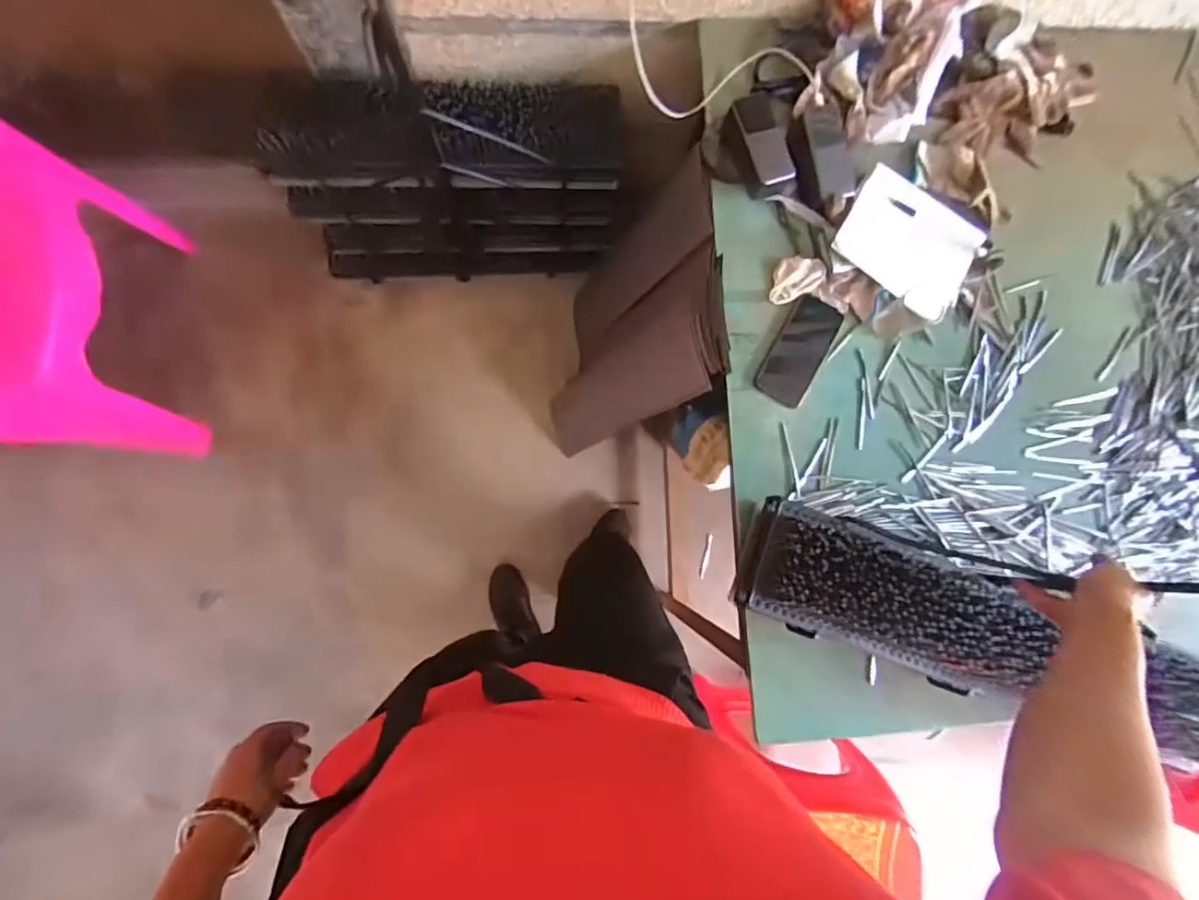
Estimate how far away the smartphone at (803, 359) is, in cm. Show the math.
Edges: (824, 302), (771, 399)
True size across the line of sight ≈ 15.9 cm
Size in pixels = √((824 - 771)² + (399 - 302)²) = 111 px
Focal length ≈ 550 px
Distance = focal length · true size / size in pixels = 550 · 15.9 / 111 = 78.8 cm
